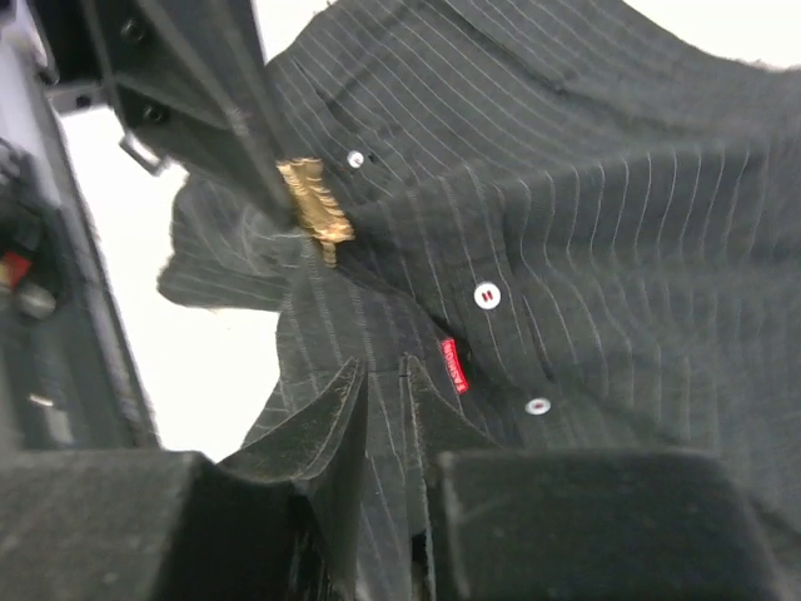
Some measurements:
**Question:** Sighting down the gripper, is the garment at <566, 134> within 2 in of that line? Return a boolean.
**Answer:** false

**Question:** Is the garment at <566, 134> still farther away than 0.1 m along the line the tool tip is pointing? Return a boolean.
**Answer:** true

